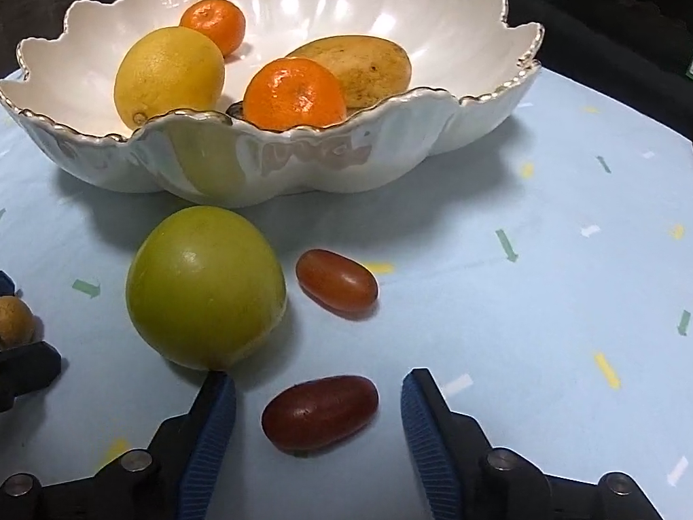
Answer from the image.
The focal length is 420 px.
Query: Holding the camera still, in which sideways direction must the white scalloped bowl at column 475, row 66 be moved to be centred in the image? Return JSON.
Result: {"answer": "left"}
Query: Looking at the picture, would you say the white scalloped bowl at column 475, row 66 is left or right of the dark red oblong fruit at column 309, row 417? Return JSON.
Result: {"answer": "right"}
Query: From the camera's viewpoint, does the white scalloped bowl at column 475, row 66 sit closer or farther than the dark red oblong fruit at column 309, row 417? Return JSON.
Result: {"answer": "farther"}
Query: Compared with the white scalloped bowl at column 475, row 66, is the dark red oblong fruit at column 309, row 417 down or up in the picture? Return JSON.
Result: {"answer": "down"}
